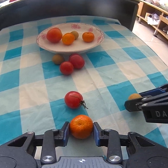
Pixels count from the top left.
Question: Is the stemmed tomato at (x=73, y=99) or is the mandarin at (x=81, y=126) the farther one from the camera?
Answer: stemmed tomato

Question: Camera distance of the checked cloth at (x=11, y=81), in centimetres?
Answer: 21

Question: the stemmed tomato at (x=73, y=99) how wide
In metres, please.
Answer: 0.03

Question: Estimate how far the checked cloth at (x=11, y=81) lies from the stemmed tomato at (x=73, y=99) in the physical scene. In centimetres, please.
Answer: 15

